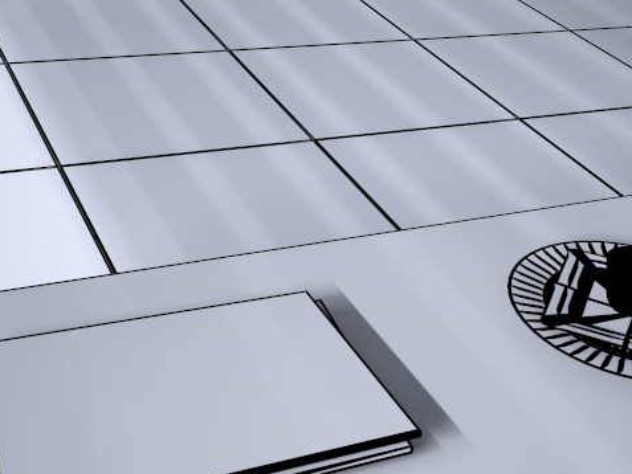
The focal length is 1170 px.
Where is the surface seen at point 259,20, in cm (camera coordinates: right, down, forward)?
(-18, -66, 358)

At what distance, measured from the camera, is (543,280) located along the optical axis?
5.18 ft

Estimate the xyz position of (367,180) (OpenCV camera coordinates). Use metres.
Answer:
(0.12, -0.13, 2.70)

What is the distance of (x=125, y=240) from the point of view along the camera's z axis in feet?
7.81

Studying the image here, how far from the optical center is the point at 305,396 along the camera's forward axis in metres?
1.32

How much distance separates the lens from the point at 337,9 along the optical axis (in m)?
3.74

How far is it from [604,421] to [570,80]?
218cm

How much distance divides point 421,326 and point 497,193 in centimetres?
126

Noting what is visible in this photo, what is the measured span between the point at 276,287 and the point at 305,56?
74.6 inches

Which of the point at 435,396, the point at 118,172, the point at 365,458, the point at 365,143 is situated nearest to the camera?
the point at 365,458

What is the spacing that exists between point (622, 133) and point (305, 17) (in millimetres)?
1103

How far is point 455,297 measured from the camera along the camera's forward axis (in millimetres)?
1561

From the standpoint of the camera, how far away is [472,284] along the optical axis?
62.7 inches

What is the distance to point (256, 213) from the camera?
252cm

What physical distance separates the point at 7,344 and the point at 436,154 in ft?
5.44

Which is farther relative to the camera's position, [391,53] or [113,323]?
[391,53]

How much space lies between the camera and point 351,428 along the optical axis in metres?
1.28

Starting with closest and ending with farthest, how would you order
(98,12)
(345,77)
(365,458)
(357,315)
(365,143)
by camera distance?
(365,458) < (357,315) < (365,143) < (345,77) < (98,12)

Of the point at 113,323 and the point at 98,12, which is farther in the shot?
the point at 98,12

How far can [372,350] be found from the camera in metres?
1.44

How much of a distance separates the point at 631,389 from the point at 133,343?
58 cm

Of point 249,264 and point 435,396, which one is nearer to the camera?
point 435,396

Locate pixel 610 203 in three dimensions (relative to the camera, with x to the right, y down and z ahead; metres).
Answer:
(0.46, -0.05, 1.84)
